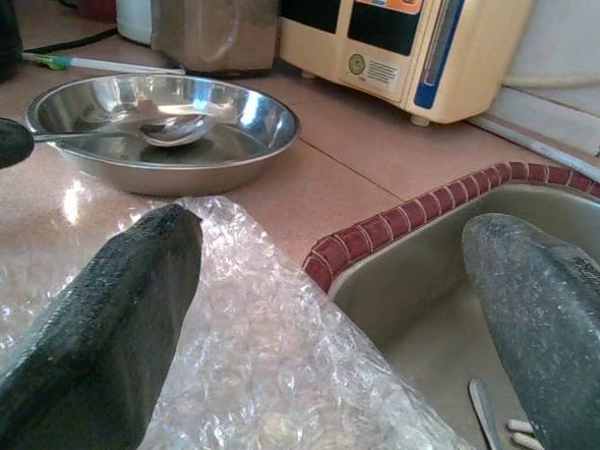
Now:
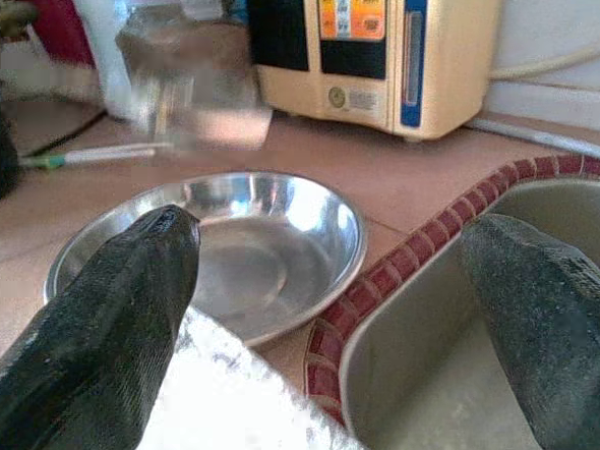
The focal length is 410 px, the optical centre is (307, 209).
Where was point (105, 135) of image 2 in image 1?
[111, 52]
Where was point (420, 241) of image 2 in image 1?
[414, 209]
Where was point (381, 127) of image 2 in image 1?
[394, 102]
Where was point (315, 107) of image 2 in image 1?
[332, 70]
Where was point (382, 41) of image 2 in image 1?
[416, 16]
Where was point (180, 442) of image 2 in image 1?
hidden
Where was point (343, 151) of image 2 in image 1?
[351, 118]
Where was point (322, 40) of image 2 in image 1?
[356, 4]
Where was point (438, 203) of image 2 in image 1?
[436, 180]
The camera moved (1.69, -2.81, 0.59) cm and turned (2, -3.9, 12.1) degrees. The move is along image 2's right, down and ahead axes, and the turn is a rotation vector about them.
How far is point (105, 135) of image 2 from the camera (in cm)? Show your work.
Match in image 1: (111, 52)
Lens distortion: small
Corrected for the turn = (111, 52) rotated by (-2, 3.9, -12.1) degrees = (120, 112)
Parallax in y = 112 − 135 = -23 px
Pixels from centre = 112 − 209 = -97 px
Depth = (focal length × move down − pixels from centre × move ahead) / parallax = (410 × (-2.81) − (-97) × 0.59) / (-23) = (-1152.1 − (-57.23)) / (-23) = -1094.87 / (-23) = 47.6 cm
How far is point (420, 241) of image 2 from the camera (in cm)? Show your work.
Match in image 1: (414, 209)
Lens distortion: small
Corrected for the turn = (414, 209) rotated by (-2, 3.9, -12.1) degrees = (443, 197)
Parallax in y = 197 − 241 = -44 px
Pixels from centre = 197 − 209 = -12 px
Depth = (focal length × move down − pixels from centre × move ahead) / parallax = (410 × (-2.81) − (-12) × 0.59) / (-44) = (-1152.1 − (-7.08)) / (-44) = -1145.02 / (-44) = 26.0 cm
